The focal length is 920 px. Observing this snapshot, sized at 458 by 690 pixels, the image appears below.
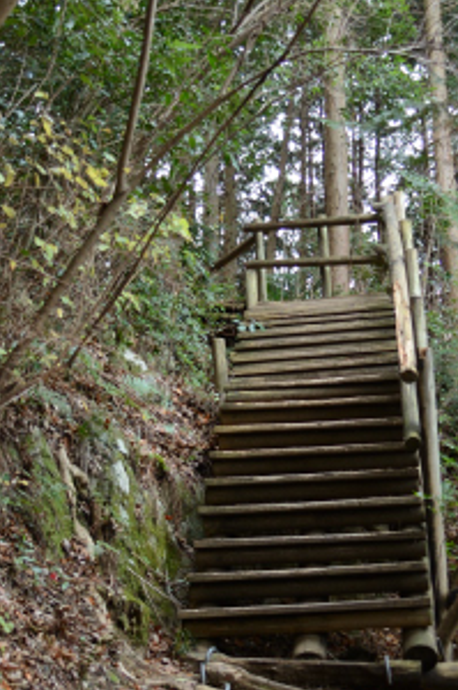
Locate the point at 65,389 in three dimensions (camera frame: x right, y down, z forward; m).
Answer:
(-1.13, 0.32, 6.50)

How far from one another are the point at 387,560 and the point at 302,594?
804 mm

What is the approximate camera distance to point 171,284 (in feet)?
34.1

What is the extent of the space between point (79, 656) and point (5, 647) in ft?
2.40

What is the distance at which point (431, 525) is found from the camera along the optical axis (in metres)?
7.34

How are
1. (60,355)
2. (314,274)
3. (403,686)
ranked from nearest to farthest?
1. (60,355)
2. (403,686)
3. (314,274)

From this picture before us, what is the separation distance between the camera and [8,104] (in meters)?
5.82

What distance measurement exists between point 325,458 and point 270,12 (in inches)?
165

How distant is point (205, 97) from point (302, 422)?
3.14 metres

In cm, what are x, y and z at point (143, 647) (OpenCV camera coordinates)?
(-58, 206, 620)

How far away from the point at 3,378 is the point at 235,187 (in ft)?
60.0

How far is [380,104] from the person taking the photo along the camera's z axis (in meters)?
20.0

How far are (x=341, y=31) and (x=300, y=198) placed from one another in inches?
463

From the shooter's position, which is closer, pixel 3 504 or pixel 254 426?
pixel 3 504

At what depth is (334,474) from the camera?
7.54 metres

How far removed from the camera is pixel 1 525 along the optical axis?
5206mm

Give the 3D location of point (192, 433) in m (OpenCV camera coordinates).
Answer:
(-0.35, 0.85, 8.82)

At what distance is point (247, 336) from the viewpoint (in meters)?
9.99

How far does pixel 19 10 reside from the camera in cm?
563

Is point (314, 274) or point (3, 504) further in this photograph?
point (314, 274)

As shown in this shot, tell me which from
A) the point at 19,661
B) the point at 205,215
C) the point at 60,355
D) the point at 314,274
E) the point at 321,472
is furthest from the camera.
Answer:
the point at 314,274

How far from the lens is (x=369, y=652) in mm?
6967

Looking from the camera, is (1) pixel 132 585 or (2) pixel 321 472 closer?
(1) pixel 132 585
